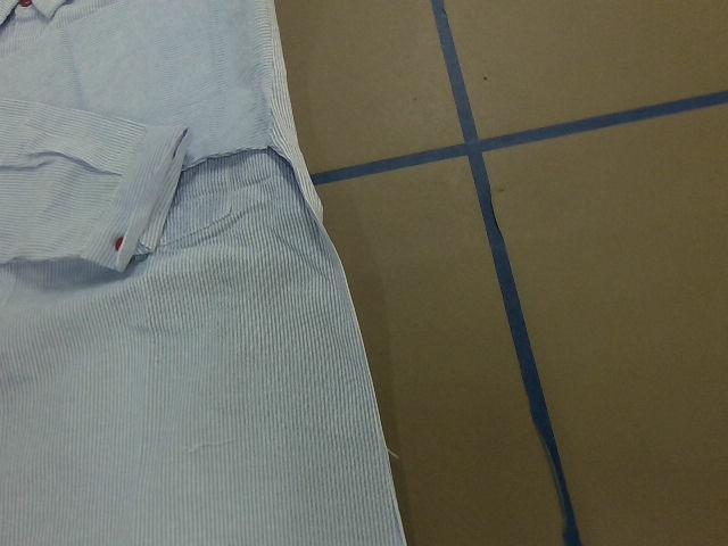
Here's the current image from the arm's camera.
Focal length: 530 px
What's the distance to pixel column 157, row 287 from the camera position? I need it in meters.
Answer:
0.363
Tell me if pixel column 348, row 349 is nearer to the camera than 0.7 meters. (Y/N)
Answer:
Y
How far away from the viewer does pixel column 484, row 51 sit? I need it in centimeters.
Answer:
40.3
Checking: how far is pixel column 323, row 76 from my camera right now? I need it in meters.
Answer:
0.415
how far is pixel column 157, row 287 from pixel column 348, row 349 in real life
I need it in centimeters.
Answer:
14.1
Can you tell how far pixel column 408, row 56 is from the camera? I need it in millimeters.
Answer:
410
